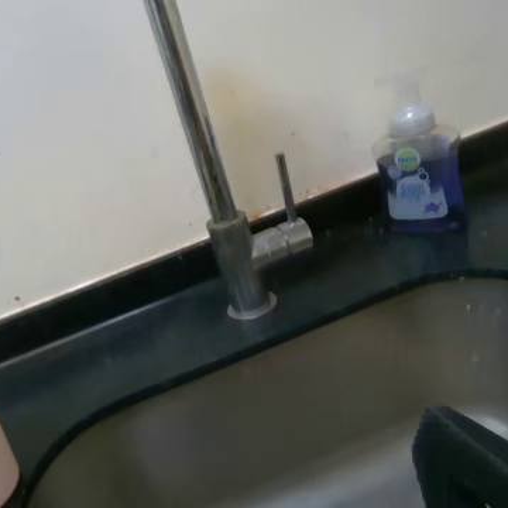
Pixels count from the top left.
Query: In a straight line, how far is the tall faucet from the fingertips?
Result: The fingertips are 13.0 in from the tall faucet.
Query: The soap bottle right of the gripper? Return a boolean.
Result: true
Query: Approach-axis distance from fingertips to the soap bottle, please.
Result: It's 15.2 in.
